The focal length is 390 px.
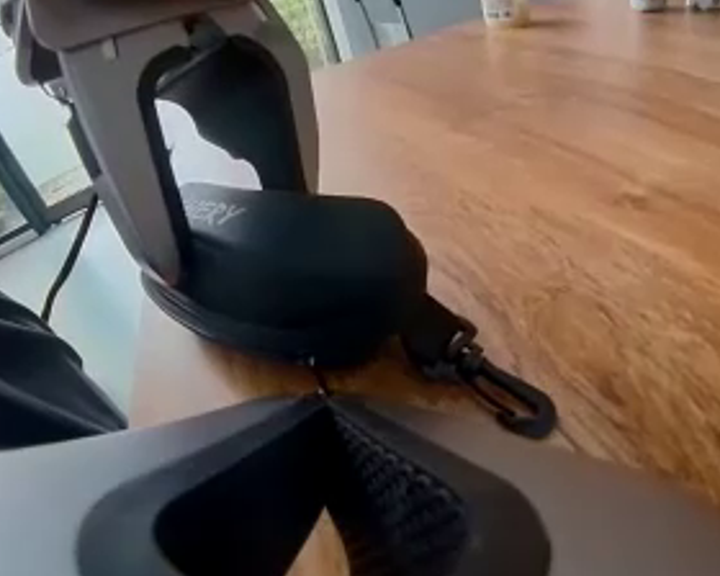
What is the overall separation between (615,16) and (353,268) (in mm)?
596

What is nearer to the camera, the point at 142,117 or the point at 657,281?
the point at 142,117

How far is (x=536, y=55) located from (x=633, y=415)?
39.8 cm

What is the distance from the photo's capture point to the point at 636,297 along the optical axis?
0.147m

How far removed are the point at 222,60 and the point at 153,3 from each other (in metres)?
0.055

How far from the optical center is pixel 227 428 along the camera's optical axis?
0.290 ft

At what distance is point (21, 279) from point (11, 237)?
2.194ft

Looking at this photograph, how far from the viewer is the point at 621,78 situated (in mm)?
279

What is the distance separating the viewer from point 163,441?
7.6 cm

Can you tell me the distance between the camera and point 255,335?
0.456ft

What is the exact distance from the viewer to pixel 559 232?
182 millimetres

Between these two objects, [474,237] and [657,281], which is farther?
[474,237]

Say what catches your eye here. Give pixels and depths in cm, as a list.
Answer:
- clip (505, 389): 13.6 cm

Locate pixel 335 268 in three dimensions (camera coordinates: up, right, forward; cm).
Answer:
(0.6, -0.8, 12.4)

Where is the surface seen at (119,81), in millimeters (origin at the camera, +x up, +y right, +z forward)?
(67, -81, 105)

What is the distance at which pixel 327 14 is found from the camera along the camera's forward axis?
2.190 meters

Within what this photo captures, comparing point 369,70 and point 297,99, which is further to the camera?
point 369,70

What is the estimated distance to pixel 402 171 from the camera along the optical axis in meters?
0.257
